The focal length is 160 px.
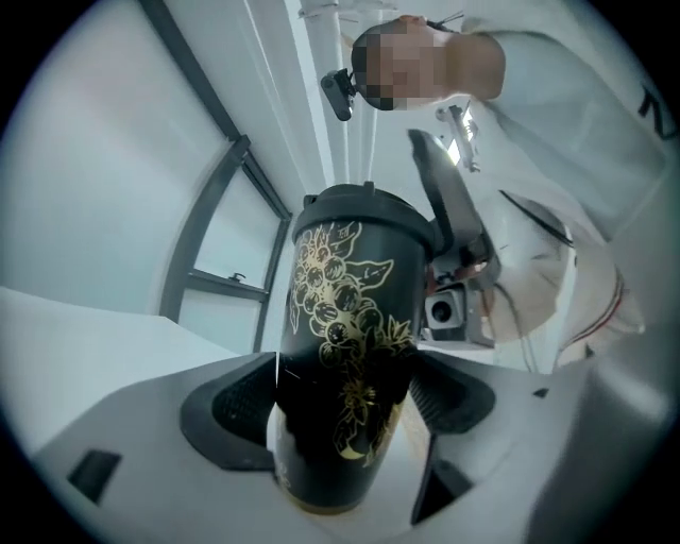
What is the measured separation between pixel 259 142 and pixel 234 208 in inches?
18.84

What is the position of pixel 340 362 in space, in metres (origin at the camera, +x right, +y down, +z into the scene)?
(0.000, 0.048, 0.078)

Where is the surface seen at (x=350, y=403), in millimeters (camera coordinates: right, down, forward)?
(5, 76, 78)

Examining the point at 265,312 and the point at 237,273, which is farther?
the point at 265,312

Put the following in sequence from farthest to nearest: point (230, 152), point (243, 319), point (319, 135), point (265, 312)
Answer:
point (265, 312)
point (243, 319)
point (319, 135)
point (230, 152)

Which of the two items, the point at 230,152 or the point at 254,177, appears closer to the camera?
the point at 230,152

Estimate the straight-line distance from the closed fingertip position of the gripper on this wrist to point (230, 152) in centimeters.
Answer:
119.0

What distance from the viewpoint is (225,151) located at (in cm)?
70.9

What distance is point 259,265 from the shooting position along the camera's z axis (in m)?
1.371

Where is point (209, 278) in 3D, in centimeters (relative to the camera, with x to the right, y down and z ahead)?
(-76.7, 3.7, 77.7)

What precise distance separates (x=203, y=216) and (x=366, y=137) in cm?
114.3

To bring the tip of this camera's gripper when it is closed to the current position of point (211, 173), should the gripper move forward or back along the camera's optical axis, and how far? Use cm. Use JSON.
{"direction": "forward", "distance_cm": 55.8}

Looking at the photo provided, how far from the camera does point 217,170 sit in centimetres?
67.3

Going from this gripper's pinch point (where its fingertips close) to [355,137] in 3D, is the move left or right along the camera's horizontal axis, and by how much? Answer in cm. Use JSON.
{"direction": "right", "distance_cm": 9.6}

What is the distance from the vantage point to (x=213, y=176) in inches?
26.08

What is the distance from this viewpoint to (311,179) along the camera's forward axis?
56.29 inches

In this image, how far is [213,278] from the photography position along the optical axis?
0.804 meters

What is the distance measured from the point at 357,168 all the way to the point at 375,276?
1.530 m

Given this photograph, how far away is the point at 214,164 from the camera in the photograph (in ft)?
2.207

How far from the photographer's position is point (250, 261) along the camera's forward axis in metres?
1.221

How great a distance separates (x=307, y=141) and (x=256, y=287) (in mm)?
1303

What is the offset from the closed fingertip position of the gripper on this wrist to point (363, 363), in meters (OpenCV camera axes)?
(0.004, -0.005, -0.033)

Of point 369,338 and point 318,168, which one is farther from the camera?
point 318,168

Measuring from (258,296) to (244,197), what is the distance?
2.823 ft

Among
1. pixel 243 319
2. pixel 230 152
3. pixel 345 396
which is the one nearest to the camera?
pixel 345 396

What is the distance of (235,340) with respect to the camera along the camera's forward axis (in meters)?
1.092

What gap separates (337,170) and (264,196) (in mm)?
674
